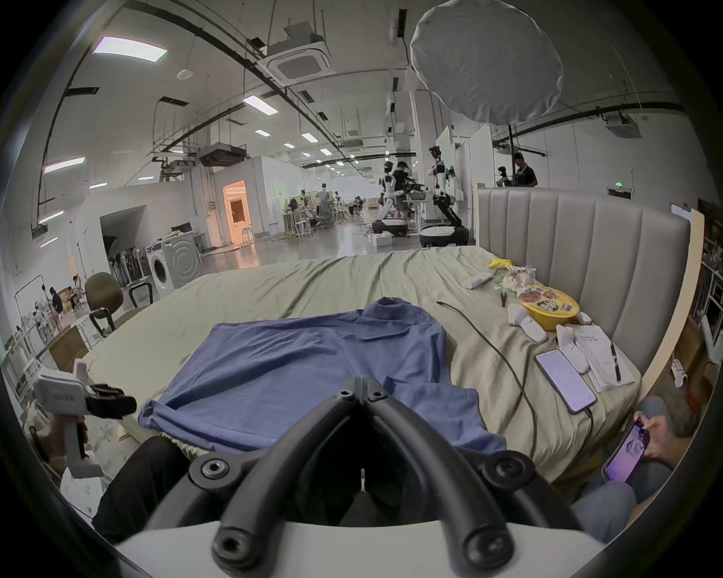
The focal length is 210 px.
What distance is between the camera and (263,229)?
657.6 centimetres

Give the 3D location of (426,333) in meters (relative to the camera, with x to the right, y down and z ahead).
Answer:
(0.146, 0.100, 0.459)

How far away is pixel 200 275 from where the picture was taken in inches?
98.29

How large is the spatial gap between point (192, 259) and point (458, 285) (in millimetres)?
3142

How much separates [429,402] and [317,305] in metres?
0.47

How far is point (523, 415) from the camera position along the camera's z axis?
236mm

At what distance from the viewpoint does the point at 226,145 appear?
15.844ft

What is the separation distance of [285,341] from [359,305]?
24.8 cm

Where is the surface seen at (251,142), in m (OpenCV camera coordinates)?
(-3.872, -5.167, 5.704)

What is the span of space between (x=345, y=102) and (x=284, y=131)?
2336mm

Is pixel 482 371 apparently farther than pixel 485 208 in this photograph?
No

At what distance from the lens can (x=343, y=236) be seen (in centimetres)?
496.6

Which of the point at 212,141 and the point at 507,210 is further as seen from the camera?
the point at 212,141

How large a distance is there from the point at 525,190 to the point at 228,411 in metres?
1.13

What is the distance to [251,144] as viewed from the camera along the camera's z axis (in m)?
5.74

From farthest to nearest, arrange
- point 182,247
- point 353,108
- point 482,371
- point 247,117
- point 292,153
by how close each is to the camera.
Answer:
point 292,153
point 353,108
point 247,117
point 182,247
point 482,371

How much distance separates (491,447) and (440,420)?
90 millimetres

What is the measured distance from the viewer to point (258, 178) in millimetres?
5970

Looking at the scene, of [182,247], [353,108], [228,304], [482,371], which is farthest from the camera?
[353,108]

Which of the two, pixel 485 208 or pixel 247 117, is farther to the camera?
pixel 247 117

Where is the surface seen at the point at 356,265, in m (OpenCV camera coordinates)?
(-0.027, -0.111, 1.015)

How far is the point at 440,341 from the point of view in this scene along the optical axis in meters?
0.41

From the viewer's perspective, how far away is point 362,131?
6.38 m
